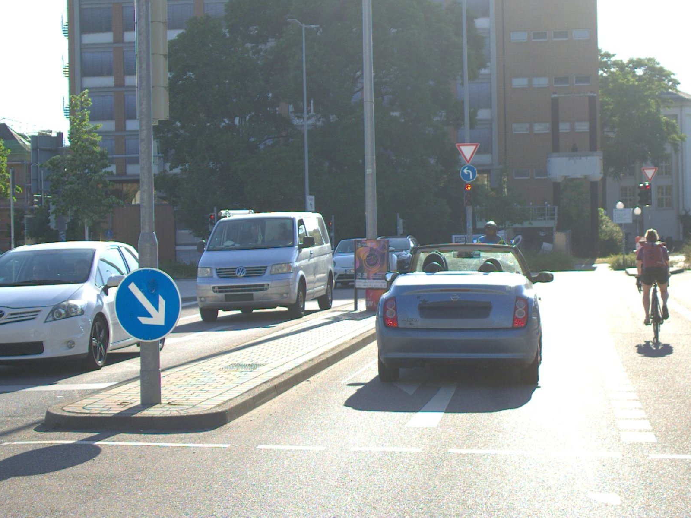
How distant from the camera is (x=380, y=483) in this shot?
9.12 m

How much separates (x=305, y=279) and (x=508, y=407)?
13515 millimetres

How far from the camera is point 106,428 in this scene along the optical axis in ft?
38.0

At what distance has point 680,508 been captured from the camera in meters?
8.36

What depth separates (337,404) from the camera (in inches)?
530

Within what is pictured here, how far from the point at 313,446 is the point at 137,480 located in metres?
1.79

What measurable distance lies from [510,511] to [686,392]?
21.1ft

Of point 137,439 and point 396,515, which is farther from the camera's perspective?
point 137,439

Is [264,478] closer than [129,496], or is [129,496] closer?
[129,496]

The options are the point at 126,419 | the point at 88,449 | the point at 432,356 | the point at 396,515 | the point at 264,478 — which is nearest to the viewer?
the point at 396,515

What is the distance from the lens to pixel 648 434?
1139 cm

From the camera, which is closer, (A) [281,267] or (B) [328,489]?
(B) [328,489]

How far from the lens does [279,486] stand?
9.03 m

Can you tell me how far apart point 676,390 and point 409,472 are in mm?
5720

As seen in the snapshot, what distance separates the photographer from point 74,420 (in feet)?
37.8

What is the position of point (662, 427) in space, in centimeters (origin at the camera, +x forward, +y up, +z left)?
(1182, -133, -253)

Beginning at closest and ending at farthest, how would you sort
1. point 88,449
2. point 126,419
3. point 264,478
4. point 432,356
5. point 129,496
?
point 129,496 < point 264,478 < point 88,449 < point 126,419 < point 432,356

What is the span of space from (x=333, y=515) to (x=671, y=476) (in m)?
2.52

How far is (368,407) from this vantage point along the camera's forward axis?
1318 centimetres

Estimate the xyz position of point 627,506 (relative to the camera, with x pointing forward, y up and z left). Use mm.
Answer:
(8535, -1415, -1625)

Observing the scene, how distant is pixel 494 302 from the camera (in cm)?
1424

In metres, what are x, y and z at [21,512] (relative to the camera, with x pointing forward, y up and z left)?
(8.26, -1.41, 1.81)

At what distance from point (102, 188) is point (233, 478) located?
36380 millimetres
